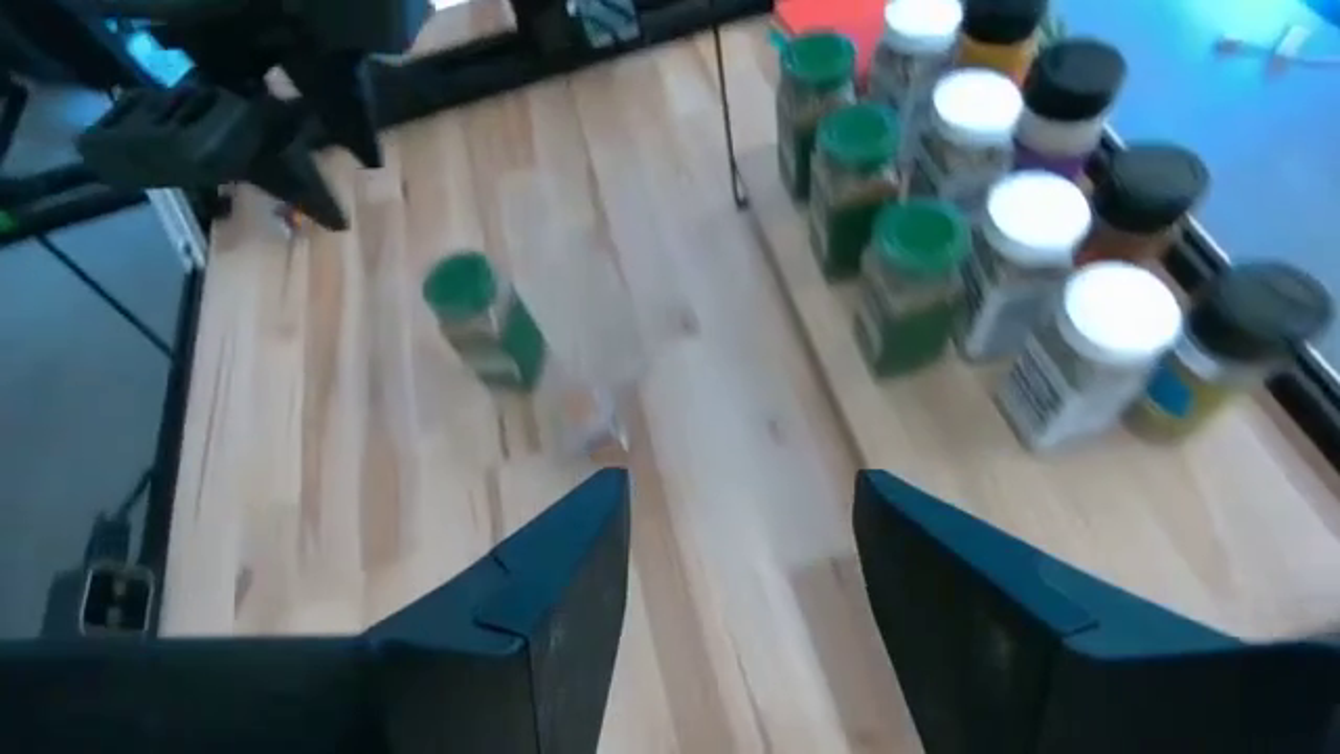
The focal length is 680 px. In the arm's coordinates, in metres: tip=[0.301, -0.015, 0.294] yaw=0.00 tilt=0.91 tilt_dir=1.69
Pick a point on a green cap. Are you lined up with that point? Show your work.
Green cap: pixel (924, 223)
Spot straight below the gripper: (783, 700)
Gap right in the picture ≈ 0.084 m
Gap up in the picture ≈ 0.190 m
Picture right, in the arm's axes = (cos(yaw), sin(yaw)) = (cos(0.00), sin(0.00)) = (1.000, 0.000)
Picture up, in the arm's axes = (-sin(yaw), cos(yaw)) = (0.000, 1.000)
Move = gap right × picture right + gap up × picture up = 0.084 × (1.000, 0.000) + 0.190 × (0.000, 1.000) = (0.084, 0.190) m
Goal = tip + move = (0.301, -0.015) + (0.084, 0.190) = (0.385, 0.175) m
Distance to move = √(0.084² + 0.190²) = 0.208 m
Lined up (within 0.02 m)? 0.208 ≥ 0.02, so no
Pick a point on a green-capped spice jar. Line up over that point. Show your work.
Green-capped spice jar: pixel (486, 323)
Spot straight below the gripper: (783, 700)
Gap right in the picture ≈ -0.164 m
Gap up in the picture ≈ 0.203 m
Picture right, in the arm's axes = (cos(yaw), sin(yaw)) = (cos(0.00), sin(0.00)) = (1.000, 0.000)
Picture up, in the arm's axes = (-sin(yaw), cos(yaw)) = (0.000, 1.000)
Move = gap right × picture right + gap up × picture up = -0.164 × (1.000, 0.000) + 0.203 × (0.000, 1.000) = (-0.164, 0.203) m
Goal = tip + move = (0.301, -0.015) + (-0.164, 0.203) = (0.137, 0.188) m
Distance to move = √((-0.164)² + 0.203²) = 0.261 m
Lined up before the move (within 0.02 m)? 0.261 ≥ 0.02, so no
